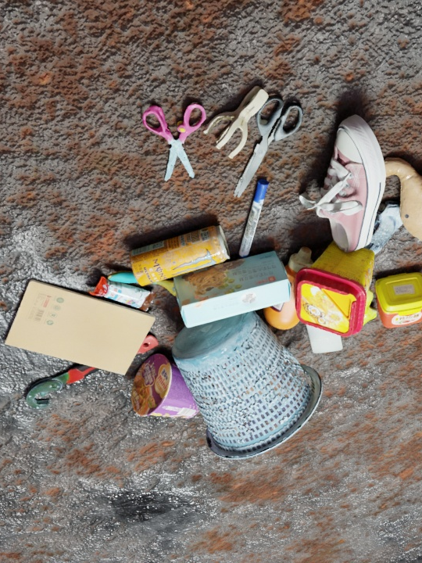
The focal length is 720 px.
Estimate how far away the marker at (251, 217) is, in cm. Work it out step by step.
Edge pixels: (264, 178), (242, 257)
Real size across the line of sight ≈ 12.7 cm
Apparent size = √((264 − 242)² + (257 − 178)²) = 82 px
Distance = focal length × real size ÷ apparent size = 720 × 12.7 ÷ 82 = 111.5 cm
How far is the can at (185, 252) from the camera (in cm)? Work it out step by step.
Edge pixels: (131, 270), (225, 241)
Real size across the line of sight ≈ 15.1 cm
Apparent size = √((225 − 131)² + (270 − 241)²) = 98 px
Distance = focal length × real size ÷ apparent size = 720 × 15.1 ÷ 98 = 110.9 cm
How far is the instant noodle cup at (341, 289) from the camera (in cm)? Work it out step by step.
Edge pixels: (335, 243), (335, 334)
Real size across the line of sight ≈ 14.6 cm
Apparent size = 334 − 243 = 91 px
Distance = focal length × real size ÷ apparent size = 720 × 14.6 ÷ 91 = 115.5 cm
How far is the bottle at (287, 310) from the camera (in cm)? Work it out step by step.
Edge pixels: (310, 249), (272, 327)
Real size across the line of sight ≈ 14.4 cm
Apparent size = √((310 − 272)² + (327 − 249)²) = 87 px
Distance = focal length × real size ÷ apparent size = 720 × 14.4 ÷ 87 = 119.2 cm
